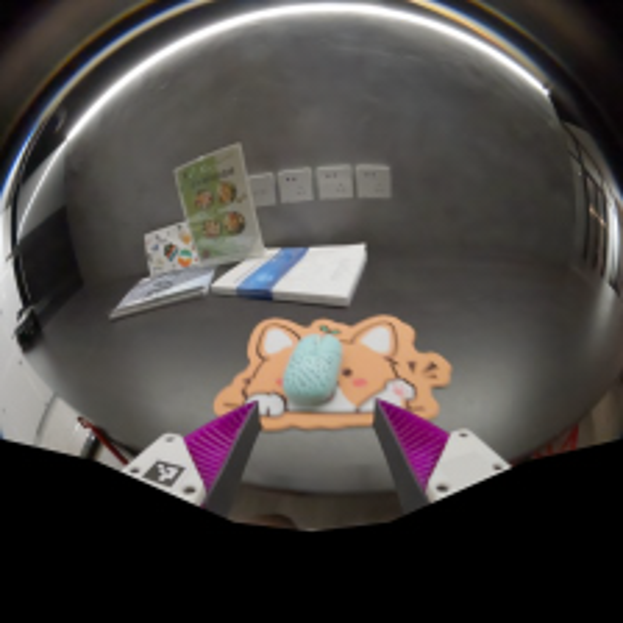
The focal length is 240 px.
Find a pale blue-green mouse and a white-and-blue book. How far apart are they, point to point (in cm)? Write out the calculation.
Pale blue-green mouse: pixel (315, 365), depth: about 25.3 cm
White-and-blue book: pixel (296, 273), depth: about 49.0 cm
Offset across the image: about 13.7 cm
Depth offset = 49.0 - 25.3 = 23.7 cm
Straight-line distance = sqrt(offset across the image^2 + depth offset^2) = sqrt(13.7^2 + 23.7^2) = 27.4 cm
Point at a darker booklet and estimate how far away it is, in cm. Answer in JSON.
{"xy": [162, 290], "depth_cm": 54.4}
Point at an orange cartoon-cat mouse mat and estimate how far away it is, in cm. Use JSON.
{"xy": [399, 362], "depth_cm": 28.6}
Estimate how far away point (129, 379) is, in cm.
29.4
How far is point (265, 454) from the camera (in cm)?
20.2
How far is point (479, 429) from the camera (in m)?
0.183
